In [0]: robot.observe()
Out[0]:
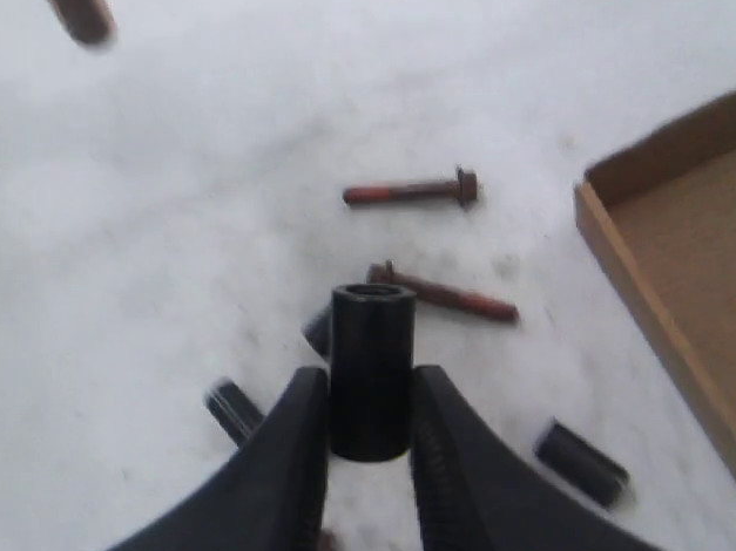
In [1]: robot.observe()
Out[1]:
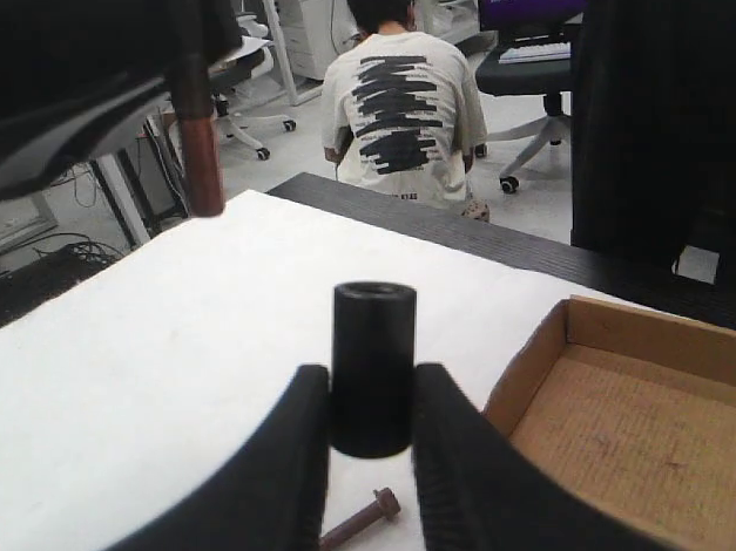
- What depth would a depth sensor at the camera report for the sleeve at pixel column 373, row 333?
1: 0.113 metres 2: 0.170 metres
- 1
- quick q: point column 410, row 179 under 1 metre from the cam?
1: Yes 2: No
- 2
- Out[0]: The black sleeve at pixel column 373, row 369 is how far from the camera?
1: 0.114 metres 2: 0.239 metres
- 1
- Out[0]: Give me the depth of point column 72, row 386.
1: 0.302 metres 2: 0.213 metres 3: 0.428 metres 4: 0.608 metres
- 1
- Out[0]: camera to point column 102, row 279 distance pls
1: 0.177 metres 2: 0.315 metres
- 2
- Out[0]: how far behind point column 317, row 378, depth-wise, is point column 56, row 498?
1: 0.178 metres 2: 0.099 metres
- 1
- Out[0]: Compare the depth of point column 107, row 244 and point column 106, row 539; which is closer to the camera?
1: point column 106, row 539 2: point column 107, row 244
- 1
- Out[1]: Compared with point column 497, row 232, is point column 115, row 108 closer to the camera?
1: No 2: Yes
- 2
